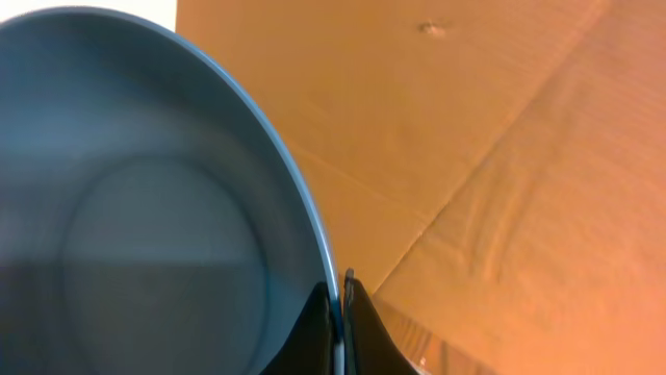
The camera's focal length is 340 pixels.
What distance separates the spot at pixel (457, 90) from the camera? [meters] 0.329 m
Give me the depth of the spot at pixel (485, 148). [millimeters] 346 mm
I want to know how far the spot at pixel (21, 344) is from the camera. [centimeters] 14.7 cm
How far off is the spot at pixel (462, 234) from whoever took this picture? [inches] 16.1 in
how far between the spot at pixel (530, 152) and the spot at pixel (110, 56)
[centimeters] 34.8 cm
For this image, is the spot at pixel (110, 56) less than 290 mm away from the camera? yes
